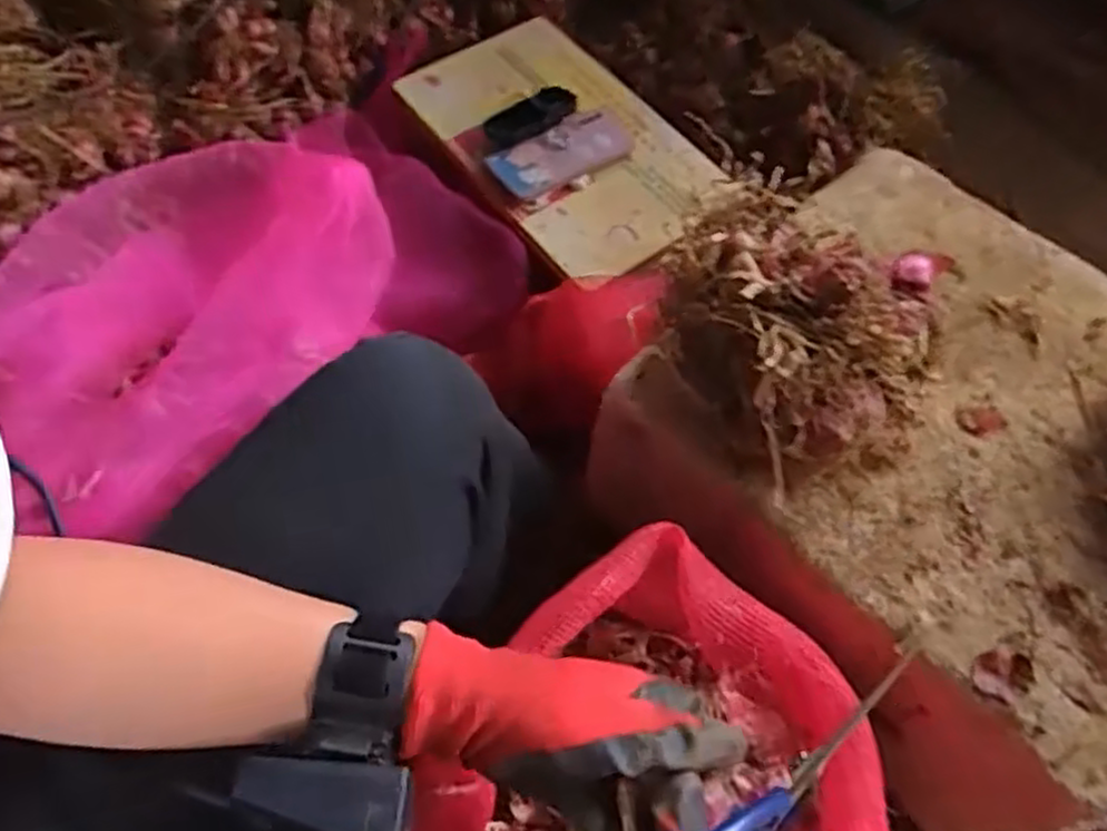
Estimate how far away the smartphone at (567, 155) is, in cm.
88.2
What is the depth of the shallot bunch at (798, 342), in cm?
58.2
